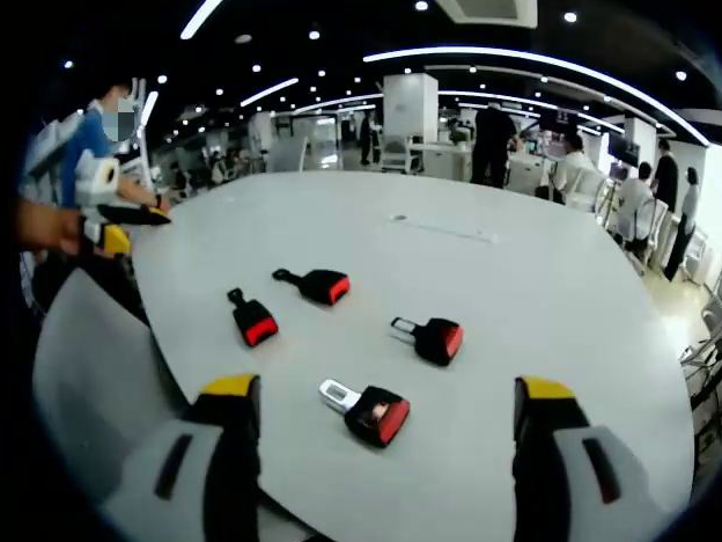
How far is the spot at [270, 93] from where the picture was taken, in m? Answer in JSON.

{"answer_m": 4.612}

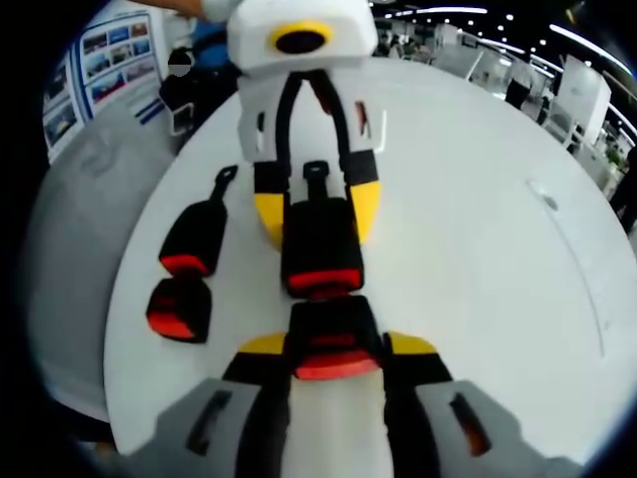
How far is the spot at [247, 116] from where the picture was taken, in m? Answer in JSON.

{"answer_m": 0.118}

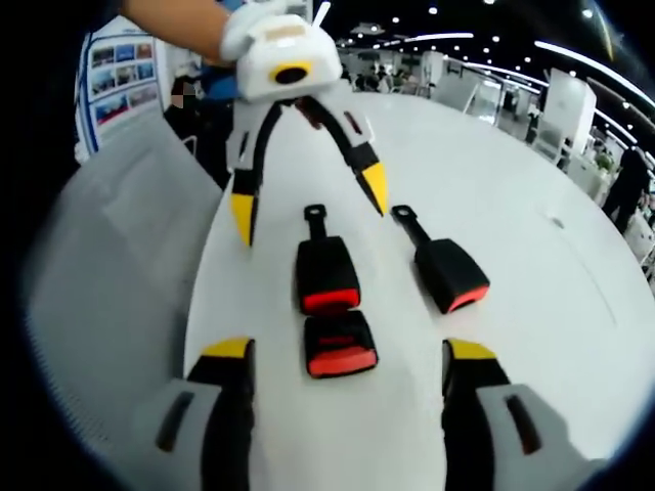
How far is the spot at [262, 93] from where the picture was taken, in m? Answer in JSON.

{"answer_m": 0.116}

